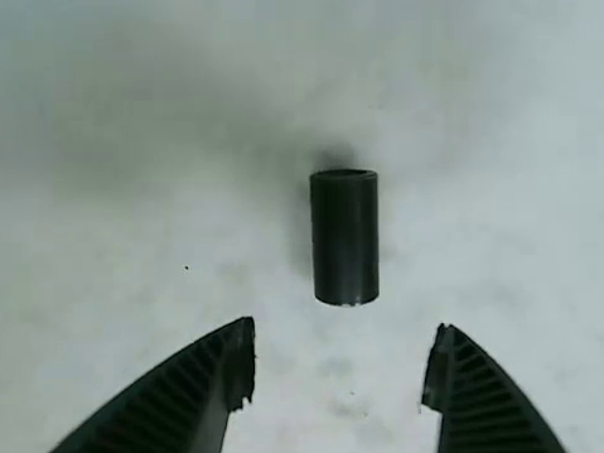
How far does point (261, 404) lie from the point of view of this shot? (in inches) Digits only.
6.7

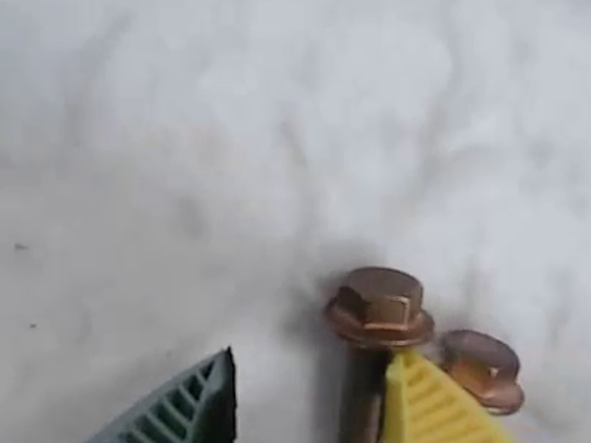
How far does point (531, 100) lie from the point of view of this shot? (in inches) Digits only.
5.1

